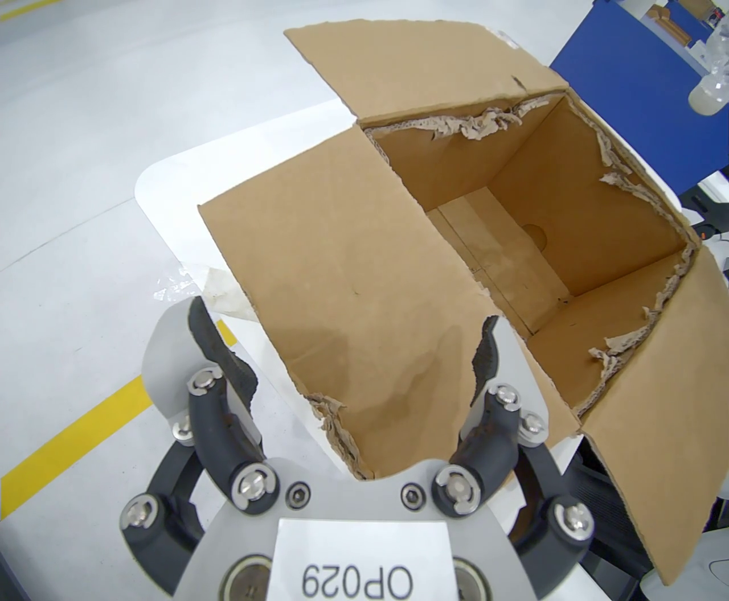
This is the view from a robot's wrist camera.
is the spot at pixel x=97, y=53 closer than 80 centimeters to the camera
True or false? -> false
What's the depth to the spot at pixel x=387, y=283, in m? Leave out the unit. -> 0.155
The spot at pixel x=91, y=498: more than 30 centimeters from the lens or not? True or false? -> true
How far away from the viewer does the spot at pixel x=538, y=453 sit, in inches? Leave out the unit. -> 3.0
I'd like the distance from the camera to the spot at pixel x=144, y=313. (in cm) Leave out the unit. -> 86.0
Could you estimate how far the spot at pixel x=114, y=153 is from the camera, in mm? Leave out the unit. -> 1024
